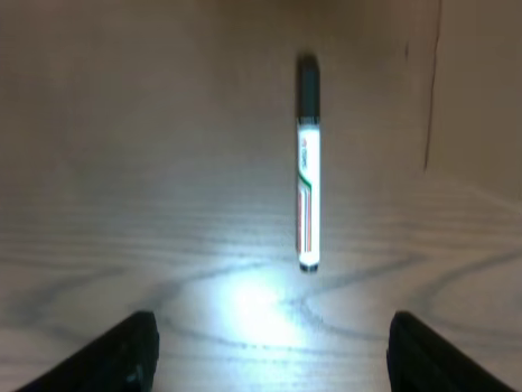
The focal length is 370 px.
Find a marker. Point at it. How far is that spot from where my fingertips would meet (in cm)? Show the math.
Where the fingertips would meet: pixel (264, 330), depth ≈ 9.5 cm
Marker: pixel (308, 72), depth ≈ 22.6 cm
Ahead = object depth - fingertip depth = 22.6 - 9.5 = 13.1 cm
Right of the fingertips ≈ 2.6 cm
Down from the fingertips ≈ -11.4 cm
Total distance = √(ahead² + right² + down²) = √(13.1² + 2.6² + (-11.4)²) = 17.6 cm
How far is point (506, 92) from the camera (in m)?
0.169
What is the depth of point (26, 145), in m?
0.228
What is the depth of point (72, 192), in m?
0.238
